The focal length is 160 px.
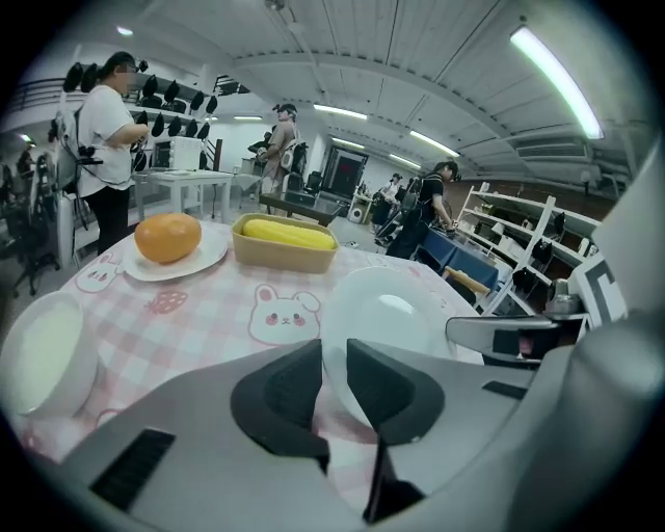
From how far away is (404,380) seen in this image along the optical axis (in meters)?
0.061

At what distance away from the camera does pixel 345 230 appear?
339.3 centimetres

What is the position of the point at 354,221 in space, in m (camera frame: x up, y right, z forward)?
(1.223, 0.653, 4.451)

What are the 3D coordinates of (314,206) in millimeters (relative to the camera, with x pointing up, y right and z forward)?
(486, -152, 1272)

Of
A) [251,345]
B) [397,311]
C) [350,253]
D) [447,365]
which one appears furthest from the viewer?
[350,253]

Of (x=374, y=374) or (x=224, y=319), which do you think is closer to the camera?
(x=374, y=374)

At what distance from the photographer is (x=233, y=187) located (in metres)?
2.976

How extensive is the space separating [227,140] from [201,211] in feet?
12.934

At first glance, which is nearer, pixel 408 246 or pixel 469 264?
pixel 469 264

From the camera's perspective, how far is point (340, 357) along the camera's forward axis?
0.104m

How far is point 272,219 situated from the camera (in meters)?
0.282

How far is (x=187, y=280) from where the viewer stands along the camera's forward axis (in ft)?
0.490

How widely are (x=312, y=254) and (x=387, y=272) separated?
11.4 centimetres

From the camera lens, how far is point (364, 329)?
125mm

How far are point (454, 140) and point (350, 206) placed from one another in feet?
10.853

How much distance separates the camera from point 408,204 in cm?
145.8

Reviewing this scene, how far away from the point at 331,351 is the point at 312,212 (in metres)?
1.162
